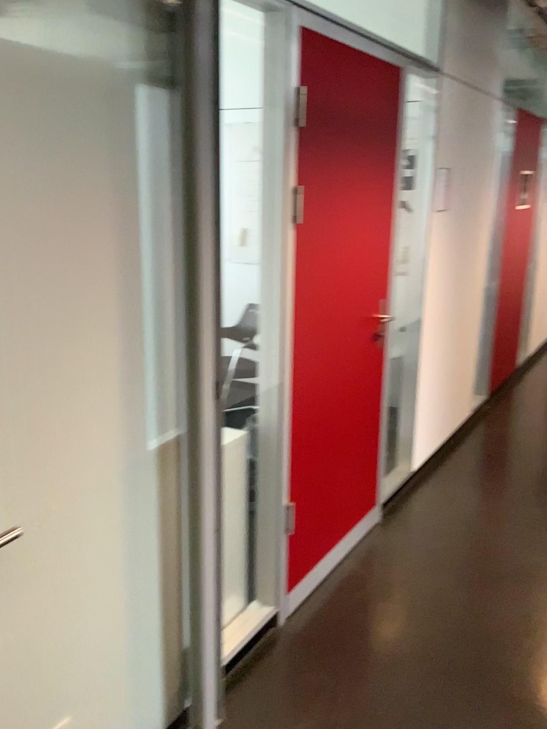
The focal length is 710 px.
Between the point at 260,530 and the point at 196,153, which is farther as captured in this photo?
the point at 260,530

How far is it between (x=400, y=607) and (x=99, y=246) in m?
1.95

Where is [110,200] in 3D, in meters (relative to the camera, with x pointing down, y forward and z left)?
(-0.37, 1.61, 0.37)

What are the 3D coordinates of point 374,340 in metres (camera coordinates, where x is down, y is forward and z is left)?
(-0.11, 3.27, -0.46)

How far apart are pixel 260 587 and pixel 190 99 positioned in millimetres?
1701

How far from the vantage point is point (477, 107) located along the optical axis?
447 cm

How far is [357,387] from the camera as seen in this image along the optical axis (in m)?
3.24

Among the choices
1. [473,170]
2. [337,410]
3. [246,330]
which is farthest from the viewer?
[473,170]

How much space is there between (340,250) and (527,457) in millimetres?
2331

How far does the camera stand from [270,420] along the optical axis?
2.46 meters

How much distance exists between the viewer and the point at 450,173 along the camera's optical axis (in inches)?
153

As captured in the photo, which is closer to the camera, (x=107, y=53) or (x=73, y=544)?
(x=107, y=53)

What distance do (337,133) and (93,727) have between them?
2008 millimetres

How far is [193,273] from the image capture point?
189 cm

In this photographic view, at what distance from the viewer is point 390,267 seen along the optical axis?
139 inches

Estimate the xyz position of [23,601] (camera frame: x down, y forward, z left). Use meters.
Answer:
(0.51, 1.54, 0.54)

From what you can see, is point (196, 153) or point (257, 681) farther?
point (257, 681)

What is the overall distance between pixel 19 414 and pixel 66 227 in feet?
1.32

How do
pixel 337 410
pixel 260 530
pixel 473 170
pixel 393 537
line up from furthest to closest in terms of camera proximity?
pixel 473 170 > pixel 393 537 > pixel 337 410 > pixel 260 530

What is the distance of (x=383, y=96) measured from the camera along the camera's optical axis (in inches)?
116

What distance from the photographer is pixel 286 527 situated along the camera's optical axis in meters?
2.67

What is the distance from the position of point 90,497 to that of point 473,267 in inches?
136

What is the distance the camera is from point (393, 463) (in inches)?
143
